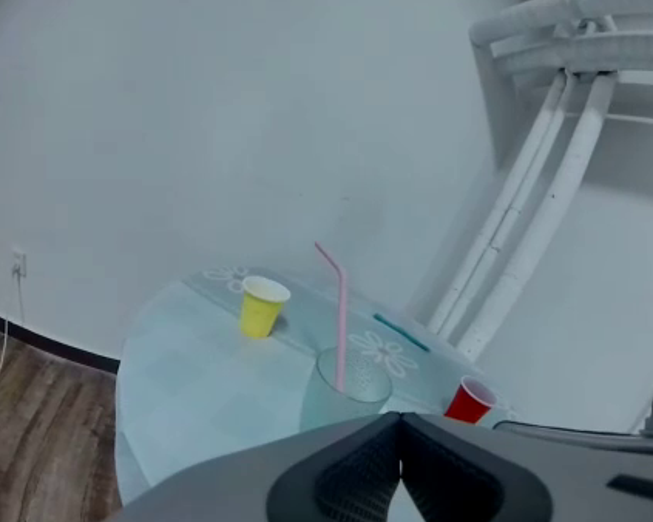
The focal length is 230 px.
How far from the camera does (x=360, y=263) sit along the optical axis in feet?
3.165

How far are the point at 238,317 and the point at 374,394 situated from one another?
27.9 cm

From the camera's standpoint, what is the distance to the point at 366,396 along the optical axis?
0.195 metres

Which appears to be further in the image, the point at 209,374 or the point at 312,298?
the point at 312,298

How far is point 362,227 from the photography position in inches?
36.39

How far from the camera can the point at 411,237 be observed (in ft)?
3.210

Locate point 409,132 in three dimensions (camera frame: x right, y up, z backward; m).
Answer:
(0.300, 0.523, -0.847)

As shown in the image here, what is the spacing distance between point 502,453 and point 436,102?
3.713ft

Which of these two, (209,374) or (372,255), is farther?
(372,255)

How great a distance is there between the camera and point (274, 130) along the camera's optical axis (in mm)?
762

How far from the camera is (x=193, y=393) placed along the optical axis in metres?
0.219

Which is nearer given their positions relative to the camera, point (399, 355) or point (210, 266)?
point (399, 355)

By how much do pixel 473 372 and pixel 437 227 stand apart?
0.688 m

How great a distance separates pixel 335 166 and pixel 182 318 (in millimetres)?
700

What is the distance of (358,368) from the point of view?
215 mm

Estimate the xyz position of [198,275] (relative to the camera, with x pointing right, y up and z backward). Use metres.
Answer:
(-0.264, -0.023, -0.478)

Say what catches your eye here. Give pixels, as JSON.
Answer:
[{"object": "plain white wall", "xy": [206, 93]}]

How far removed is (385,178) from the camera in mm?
885
